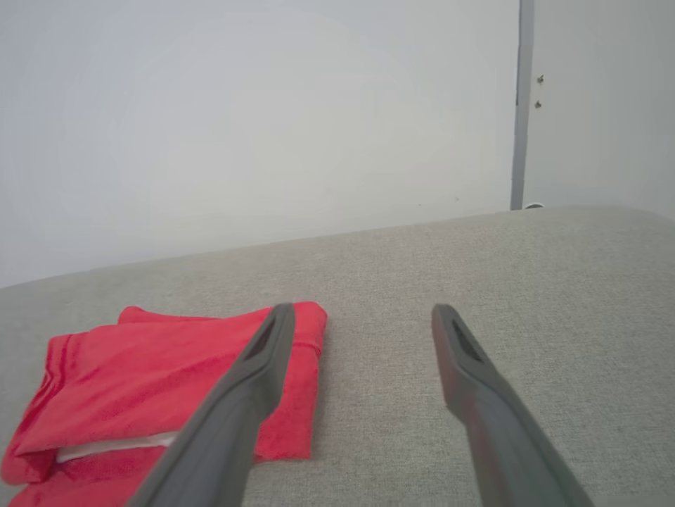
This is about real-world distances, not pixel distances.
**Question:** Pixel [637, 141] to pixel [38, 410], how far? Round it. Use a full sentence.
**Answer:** The actual distance between pixel [637, 141] and pixel [38, 410] is close to 82cm.

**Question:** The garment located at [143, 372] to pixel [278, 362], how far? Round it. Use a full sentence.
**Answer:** The actual distance between the garment located at [143, 372] and pixel [278, 362] is close to 19cm.

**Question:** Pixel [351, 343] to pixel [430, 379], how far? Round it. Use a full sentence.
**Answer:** The actual distance between pixel [351, 343] and pixel [430, 379] is close to 7cm.

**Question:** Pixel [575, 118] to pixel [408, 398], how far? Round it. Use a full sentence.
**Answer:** The actual distance between pixel [575, 118] and pixel [408, 398] is close to 55cm.

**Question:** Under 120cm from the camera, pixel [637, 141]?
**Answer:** Yes.

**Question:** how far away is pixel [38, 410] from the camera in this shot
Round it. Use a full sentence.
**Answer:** Relative to the camera, pixel [38, 410] sits at a depth of 25cm.

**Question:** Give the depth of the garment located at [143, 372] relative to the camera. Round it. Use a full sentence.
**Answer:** Relative to the camera, the garment located at [143, 372] sits at a depth of 24cm.

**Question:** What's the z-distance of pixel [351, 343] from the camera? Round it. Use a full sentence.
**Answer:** As far as I can tell, pixel [351, 343] is 28cm from the camera.

